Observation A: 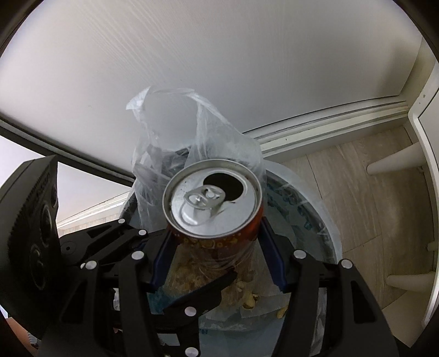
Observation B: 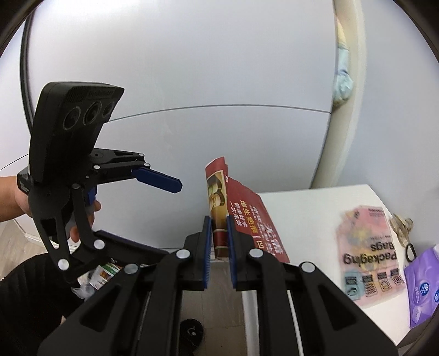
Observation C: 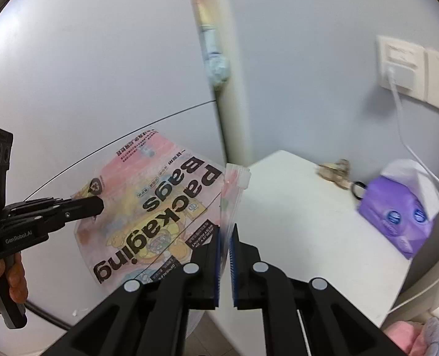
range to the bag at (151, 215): 14.9 cm
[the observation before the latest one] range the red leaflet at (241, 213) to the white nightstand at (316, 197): 22.6 cm
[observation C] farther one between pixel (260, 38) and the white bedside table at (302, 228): Pixel (260, 38)
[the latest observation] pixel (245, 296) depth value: 6.1 cm
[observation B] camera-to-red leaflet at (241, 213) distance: 15.0 cm
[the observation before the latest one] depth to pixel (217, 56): 27.6 cm
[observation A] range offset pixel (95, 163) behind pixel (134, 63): 18.8 cm
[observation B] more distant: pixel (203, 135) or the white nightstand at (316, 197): Pixel (203, 135)
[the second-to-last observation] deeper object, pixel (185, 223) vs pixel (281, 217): Pixel (185, 223)
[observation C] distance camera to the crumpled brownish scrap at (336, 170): 30.5 cm
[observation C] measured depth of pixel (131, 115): 37.0 cm
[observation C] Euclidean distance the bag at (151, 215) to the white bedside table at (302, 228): 19.9 cm
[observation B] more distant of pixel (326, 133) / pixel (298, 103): Pixel (326, 133)
